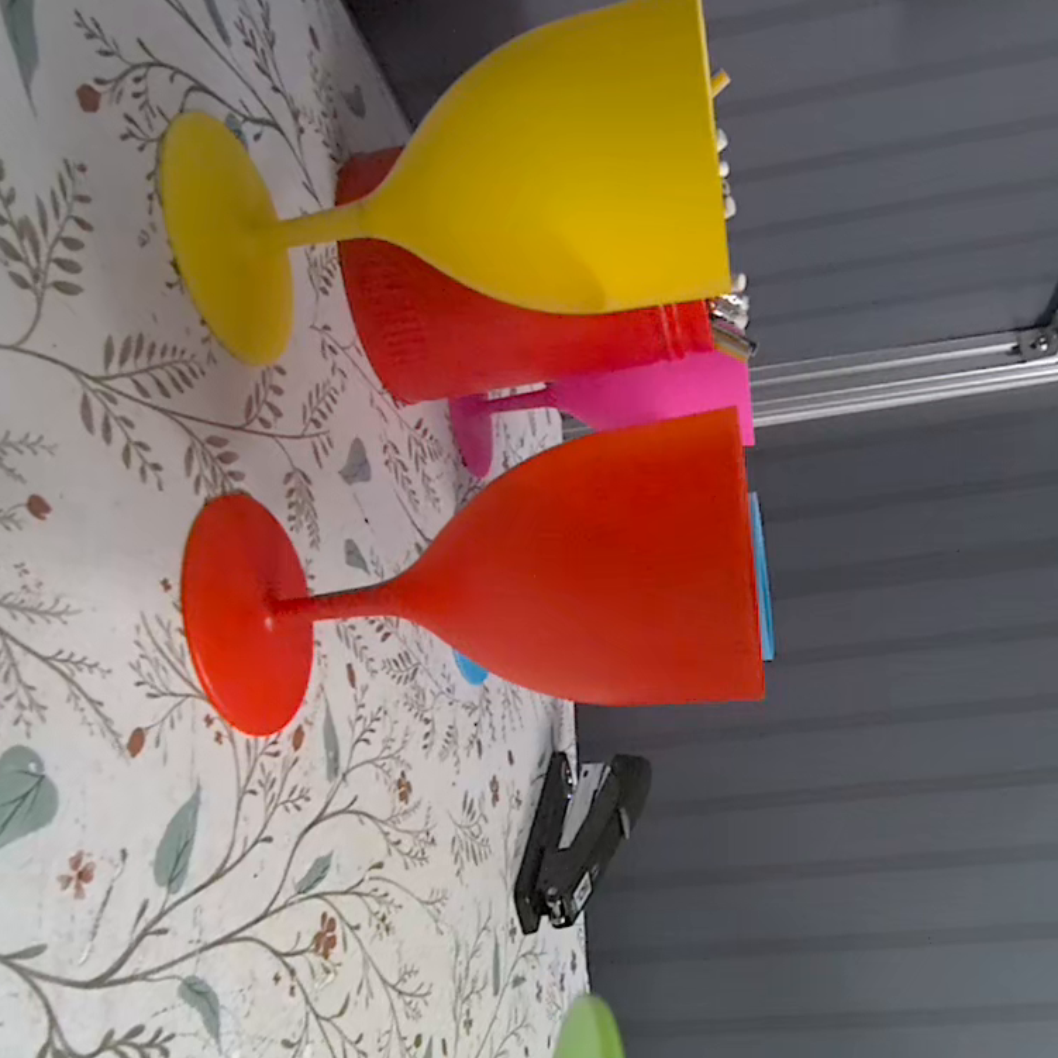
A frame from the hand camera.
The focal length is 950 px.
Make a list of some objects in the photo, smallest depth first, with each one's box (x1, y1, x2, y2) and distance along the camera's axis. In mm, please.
red plastic goblet: [180, 410, 764, 734], 259 mm
red plastic cup: [335, 149, 711, 404], 420 mm

